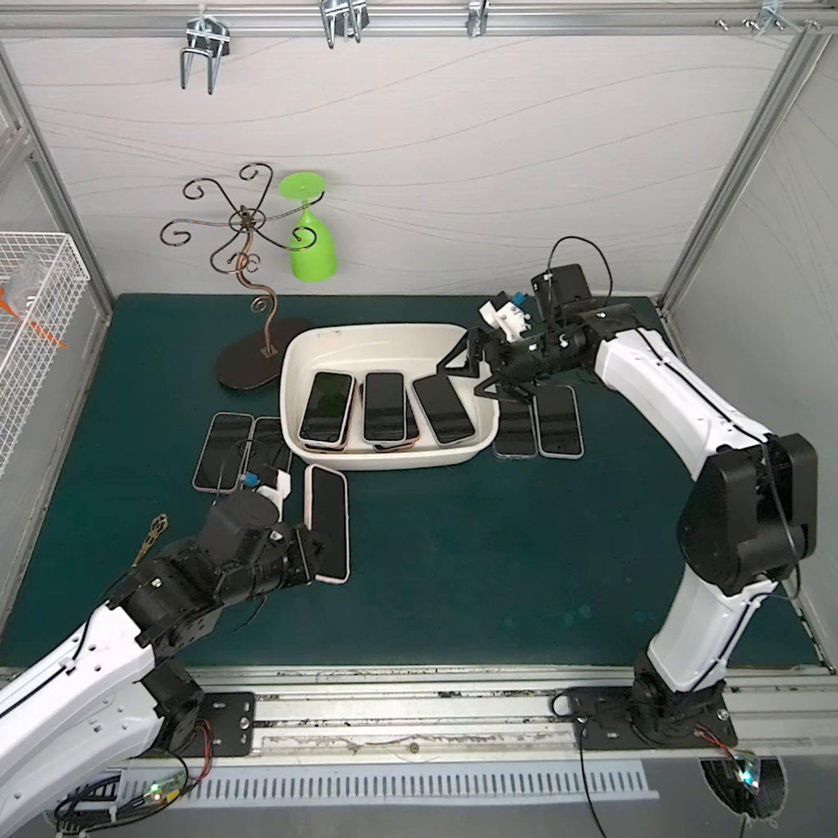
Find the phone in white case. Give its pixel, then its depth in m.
(508, 442), 1.012 m
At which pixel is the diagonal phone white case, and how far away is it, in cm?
(559, 430), 102.3 cm
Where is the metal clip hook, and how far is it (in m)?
(349, 10), 0.778 m
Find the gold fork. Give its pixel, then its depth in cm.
(161, 524), 92.8 cm
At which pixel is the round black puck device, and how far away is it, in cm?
(747, 781), 72.8 cm
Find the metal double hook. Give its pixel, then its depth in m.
(203, 33), 0.799 m
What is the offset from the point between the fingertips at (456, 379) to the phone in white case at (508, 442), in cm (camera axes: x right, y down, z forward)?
11.0, 11.3, 13.9
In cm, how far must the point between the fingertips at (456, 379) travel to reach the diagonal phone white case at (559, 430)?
26.7
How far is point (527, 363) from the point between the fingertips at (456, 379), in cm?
13.2
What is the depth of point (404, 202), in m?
1.097
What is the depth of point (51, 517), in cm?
93.1
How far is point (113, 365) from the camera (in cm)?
113.2
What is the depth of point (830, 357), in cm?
83.6
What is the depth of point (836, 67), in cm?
85.2
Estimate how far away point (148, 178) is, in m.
1.021
